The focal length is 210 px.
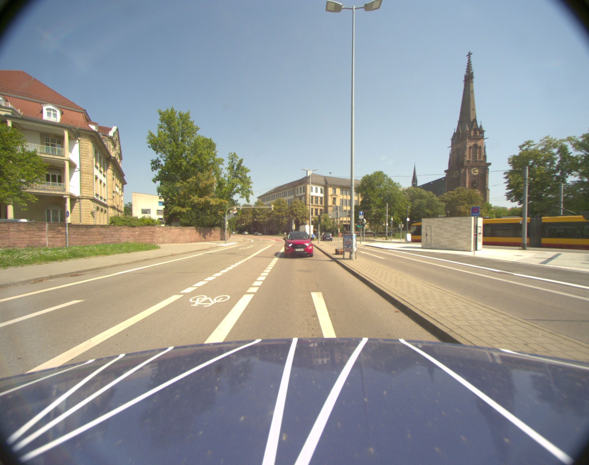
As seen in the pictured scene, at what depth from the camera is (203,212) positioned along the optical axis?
101ft

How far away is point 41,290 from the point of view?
6.48 m

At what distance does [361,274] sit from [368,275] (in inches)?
10.1

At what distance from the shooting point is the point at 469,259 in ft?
39.7

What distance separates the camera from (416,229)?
30.9m

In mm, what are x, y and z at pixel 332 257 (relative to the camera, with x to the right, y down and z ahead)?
(2093, 1291, 11684)

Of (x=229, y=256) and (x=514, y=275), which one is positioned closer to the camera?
(x=514, y=275)

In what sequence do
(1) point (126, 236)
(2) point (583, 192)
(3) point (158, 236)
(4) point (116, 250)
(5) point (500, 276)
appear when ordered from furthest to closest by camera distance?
1. (2) point (583, 192)
2. (3) point (158, 236)
3. (1) point (126, 236)
4. (4) point (116, 250)
5. (5) point (500, 276)

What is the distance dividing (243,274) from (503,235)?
96.0ft

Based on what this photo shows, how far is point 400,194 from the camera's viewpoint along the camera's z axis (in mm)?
60700

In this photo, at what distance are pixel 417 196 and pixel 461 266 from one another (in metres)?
63.7

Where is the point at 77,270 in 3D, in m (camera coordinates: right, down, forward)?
(-9.66, 1.59, 9.15)

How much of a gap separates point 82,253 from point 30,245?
5621 millimetres

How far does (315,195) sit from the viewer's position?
77.2 meters

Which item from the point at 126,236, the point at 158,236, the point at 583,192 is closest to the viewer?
the point at 126,236

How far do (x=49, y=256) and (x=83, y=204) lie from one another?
24.1 m

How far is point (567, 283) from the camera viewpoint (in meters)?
6.70

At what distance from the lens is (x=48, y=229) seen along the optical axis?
18.4 metres

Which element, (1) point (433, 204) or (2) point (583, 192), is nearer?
(2) point (583, 192)

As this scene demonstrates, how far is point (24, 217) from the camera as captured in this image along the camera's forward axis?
25.7m

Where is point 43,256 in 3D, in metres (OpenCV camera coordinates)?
(-13.79, 1.21, 11.31)

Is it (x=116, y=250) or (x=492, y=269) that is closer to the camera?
(x=492, y=269)

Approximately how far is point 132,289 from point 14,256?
11117mm
